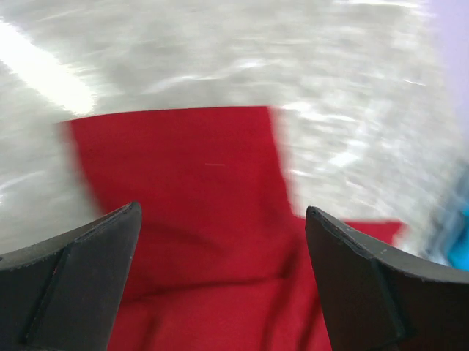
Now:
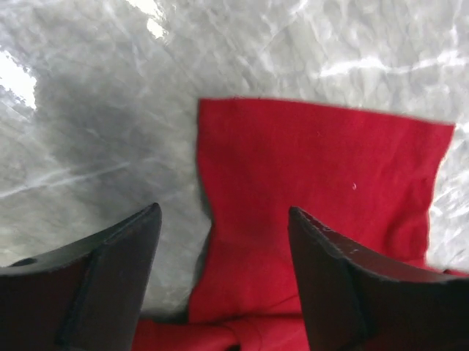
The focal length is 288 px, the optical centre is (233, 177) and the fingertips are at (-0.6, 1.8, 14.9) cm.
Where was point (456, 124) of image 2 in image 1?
[268, 105]
